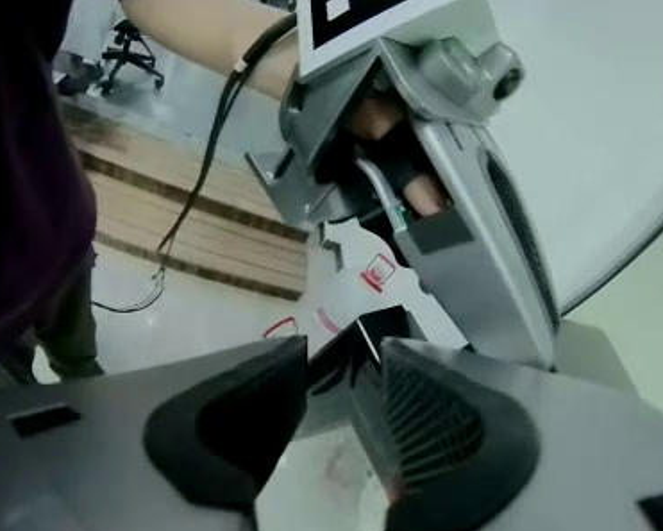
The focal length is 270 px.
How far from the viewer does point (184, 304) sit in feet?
3.76

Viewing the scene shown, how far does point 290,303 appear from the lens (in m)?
1.43

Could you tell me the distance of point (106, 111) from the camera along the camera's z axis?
1.23m

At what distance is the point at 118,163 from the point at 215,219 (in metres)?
0.60

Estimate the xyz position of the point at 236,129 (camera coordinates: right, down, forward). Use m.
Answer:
(-0.691, -0.937, 1.696)

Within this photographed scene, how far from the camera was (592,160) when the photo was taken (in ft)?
1.67

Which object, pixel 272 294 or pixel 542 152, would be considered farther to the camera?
pixel 272 294

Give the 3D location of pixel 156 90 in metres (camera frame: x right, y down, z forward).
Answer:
(-1.327, -1.212, 1.516)

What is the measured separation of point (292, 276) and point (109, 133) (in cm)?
133.9

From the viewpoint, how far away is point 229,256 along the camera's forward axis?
1293 mm

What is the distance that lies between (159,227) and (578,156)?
1667mm

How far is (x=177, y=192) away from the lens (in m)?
1.28

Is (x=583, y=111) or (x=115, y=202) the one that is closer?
(x=583, y=111)

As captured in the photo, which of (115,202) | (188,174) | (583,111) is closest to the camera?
(583,111)

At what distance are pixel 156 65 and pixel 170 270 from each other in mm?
1849

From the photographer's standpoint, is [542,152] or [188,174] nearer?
[542,152]

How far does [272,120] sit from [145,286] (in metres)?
1.65

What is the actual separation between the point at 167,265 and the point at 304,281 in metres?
0.69

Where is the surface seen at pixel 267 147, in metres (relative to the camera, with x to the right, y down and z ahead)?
(-0.470, -0.823, 1.765)

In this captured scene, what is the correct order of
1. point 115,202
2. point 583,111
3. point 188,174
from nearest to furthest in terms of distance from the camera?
point 583,111, point 115,202, point 188,174

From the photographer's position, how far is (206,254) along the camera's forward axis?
123.8 cm

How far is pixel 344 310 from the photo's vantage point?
112.5cm

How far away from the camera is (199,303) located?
46.53 inches
